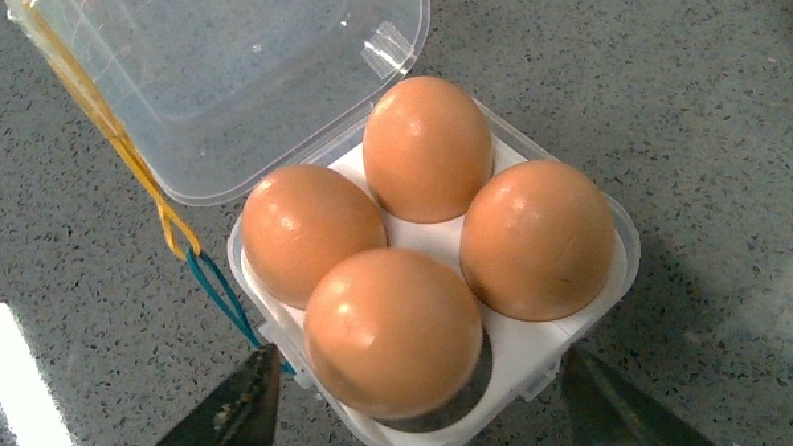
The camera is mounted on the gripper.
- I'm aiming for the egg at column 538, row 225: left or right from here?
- right
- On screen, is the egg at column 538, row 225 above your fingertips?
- yes
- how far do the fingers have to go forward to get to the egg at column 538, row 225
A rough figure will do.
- 0.04 m
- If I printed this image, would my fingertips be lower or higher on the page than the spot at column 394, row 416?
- higher
